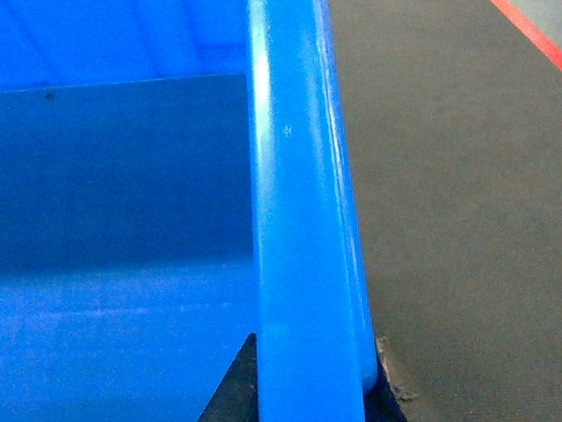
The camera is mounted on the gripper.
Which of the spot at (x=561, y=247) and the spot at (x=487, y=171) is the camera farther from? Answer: The spot at (x=487, y=171)
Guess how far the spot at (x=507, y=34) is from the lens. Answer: Roughly 83.9 cm
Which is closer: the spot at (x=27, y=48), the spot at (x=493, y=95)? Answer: The spot at (x=27, y=48)
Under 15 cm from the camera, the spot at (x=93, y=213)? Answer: No
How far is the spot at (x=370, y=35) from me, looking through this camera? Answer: Roughly 87.0 cm
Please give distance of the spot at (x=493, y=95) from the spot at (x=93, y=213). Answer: Roughly 60.3 cm
